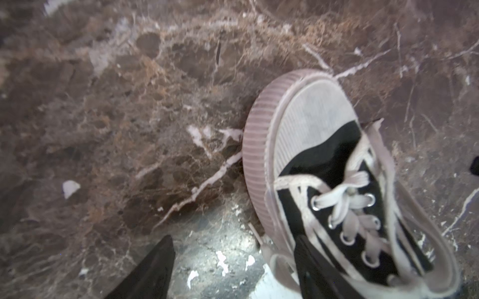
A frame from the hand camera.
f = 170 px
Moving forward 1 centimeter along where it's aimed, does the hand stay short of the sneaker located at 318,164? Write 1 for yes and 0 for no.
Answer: 1
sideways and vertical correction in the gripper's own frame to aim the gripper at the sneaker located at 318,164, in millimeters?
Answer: Right by 59 millimeters; up by 28 millimeters
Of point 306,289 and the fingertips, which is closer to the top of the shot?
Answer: The fingertips
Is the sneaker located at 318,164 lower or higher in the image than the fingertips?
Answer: Higher
